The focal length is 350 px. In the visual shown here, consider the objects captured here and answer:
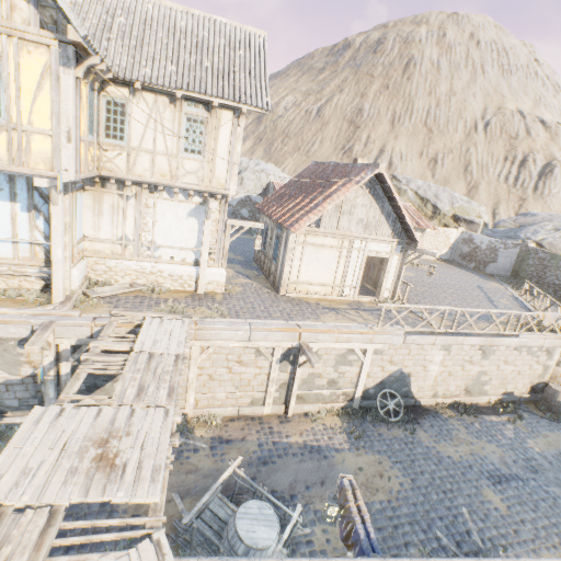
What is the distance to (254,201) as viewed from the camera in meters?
29.4

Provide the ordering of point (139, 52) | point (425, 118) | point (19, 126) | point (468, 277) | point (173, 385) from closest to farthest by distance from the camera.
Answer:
point (173, 385)
point (19, 126)
point (139, 52)
point (468, 277)
point (425, 118)

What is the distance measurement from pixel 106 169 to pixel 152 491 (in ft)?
33.5

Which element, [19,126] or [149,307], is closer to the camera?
[19,126]

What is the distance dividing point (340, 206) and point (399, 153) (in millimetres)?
49697

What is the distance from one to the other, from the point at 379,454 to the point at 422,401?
408 centimetres

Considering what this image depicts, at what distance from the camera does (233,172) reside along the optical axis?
12942 millimetres

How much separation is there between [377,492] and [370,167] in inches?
457

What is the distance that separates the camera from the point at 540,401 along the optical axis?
54.4 feet

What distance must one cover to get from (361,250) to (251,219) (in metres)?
15.9

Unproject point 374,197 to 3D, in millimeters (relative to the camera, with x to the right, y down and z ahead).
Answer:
(4030, -3563, 15003)

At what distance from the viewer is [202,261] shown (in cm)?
1370

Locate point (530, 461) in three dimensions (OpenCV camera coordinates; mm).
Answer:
(9076, 6569, 12496)

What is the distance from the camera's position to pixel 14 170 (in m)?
8.52

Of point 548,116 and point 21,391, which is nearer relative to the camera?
point 21,391

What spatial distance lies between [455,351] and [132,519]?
43.8ft

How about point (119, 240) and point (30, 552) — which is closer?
point (30, 552)

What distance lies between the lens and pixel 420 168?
56007mm

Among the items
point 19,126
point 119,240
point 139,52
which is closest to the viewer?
point 19,126

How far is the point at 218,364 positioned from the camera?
1168cm

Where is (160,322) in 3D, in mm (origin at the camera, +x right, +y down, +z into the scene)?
(-3551, 1246, 10460)

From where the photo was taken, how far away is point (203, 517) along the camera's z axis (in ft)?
25.1

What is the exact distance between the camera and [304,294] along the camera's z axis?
51.5 feet
